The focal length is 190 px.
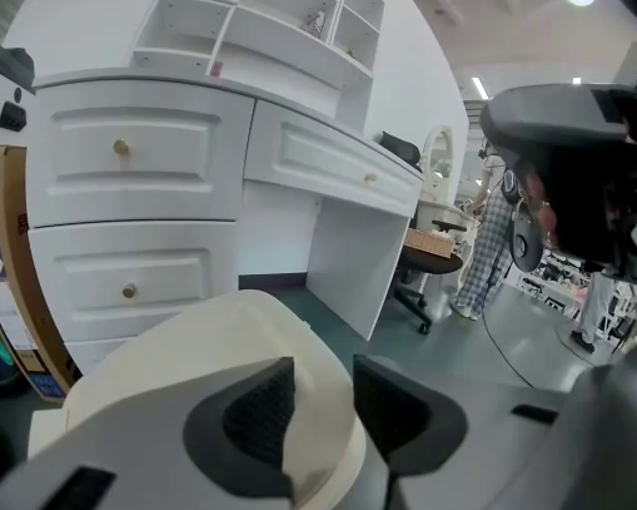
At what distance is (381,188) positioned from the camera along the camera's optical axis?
49.3 cm

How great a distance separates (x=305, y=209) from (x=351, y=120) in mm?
533

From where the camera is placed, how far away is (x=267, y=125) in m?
0.286

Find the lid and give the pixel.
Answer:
(170, 350)

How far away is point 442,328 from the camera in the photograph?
3.232ft

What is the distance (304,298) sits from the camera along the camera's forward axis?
106.3cm

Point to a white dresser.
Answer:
(132,184)

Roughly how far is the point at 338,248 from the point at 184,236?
77.0 centimetres

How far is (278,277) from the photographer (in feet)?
3.595

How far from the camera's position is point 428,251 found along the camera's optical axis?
0.847 m

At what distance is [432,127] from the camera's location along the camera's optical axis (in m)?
1.413

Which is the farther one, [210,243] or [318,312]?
[318,312]

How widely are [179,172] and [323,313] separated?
2.860 feet

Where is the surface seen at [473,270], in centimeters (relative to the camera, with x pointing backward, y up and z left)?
(-108.8, -9.3, -108.0)

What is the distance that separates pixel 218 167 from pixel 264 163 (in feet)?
0.258

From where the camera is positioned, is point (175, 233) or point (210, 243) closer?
point (175, 233)

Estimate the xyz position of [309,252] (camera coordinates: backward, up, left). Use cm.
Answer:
(-115.6, 1.6, 5.4)

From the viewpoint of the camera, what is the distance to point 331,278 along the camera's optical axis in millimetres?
1016

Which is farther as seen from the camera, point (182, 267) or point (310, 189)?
point (310, 189)
